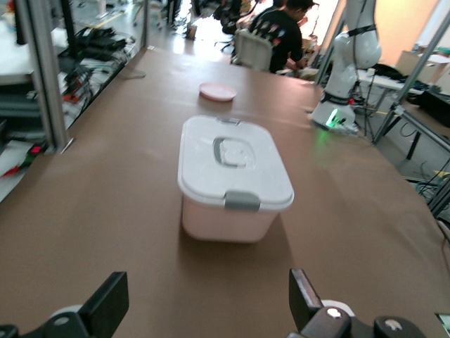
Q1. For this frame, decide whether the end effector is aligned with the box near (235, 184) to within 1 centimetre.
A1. nope

